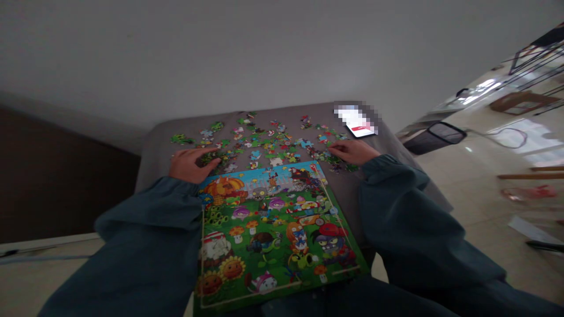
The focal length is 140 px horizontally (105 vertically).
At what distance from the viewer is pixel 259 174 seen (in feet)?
1.144

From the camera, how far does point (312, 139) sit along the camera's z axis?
0.408 m

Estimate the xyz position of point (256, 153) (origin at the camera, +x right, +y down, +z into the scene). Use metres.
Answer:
(-0.080, -0.020, 0.380)

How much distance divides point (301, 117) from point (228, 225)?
0.422m

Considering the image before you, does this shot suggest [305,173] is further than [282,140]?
No

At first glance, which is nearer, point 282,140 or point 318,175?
point 318,175

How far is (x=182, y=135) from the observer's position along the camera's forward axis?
0.388 meters

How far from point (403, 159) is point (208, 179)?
1.649ft

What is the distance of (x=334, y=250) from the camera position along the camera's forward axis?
0.267 metres

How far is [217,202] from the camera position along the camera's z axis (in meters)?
0.309

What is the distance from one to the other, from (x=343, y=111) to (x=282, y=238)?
48.8cm

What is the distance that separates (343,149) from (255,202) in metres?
0.278

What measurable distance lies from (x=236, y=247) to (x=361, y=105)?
2.184 ft

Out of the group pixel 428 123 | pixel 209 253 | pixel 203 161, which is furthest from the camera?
pixel 428 123

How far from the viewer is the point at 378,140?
1.343ft

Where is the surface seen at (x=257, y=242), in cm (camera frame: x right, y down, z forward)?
(-5.4, 21.4, 27.2)

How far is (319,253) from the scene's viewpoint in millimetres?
265

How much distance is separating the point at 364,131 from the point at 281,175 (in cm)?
29.4

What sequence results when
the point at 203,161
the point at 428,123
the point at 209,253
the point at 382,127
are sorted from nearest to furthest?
the point at 209,253 < the point at 203,161 < the point at 382,127 < the point at 428,123

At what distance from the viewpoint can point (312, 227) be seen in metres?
0.289

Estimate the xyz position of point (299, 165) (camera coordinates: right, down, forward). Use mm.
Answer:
(34, 22, 366)

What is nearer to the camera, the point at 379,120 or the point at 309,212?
the point at 309,212

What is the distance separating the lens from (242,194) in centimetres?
31.9
